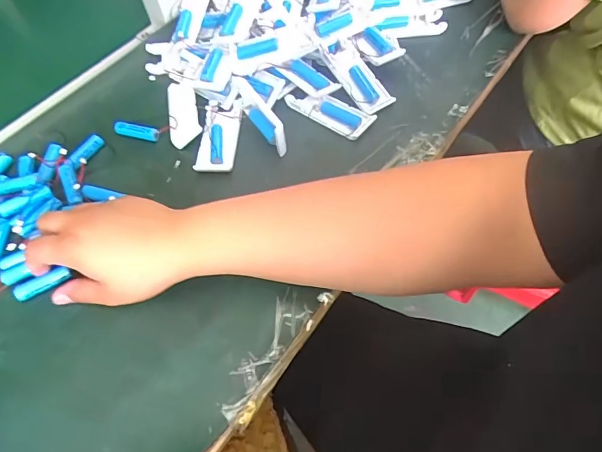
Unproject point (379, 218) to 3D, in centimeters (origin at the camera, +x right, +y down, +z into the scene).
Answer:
(6.1, -0.6, 33.5)

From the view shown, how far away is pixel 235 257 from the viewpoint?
0.36 metres

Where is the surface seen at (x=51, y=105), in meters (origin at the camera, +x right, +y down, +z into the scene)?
(-0.289, -0.140, 0.501)

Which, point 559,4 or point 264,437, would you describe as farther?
point 264,437

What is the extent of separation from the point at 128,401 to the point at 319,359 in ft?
0.94

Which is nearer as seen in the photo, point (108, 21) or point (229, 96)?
point (229, 96)

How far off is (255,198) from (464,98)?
30.1 cm

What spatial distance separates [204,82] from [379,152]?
0.21m

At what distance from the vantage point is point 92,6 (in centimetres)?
103.9

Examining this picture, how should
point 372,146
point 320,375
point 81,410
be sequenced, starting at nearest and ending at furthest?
1. point 81,410
2. point 372,146
3. point 320,375

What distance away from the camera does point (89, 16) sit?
1.05 m

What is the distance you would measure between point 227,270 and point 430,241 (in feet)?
0.55

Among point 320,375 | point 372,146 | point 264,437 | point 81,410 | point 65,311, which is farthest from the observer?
point 264,437

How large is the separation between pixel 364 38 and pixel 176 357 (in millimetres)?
410

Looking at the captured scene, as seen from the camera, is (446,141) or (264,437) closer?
(446,141)

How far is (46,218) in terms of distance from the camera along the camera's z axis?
0.39 meters

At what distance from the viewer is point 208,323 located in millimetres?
368

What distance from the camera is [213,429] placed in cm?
33.0

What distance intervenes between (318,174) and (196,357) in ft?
0.74

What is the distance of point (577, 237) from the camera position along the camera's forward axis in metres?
0.30

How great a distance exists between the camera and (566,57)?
2.085ft

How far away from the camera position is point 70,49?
115.2cm

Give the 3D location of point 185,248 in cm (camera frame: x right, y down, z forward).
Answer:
(-9.6, 1.9, 35.7)
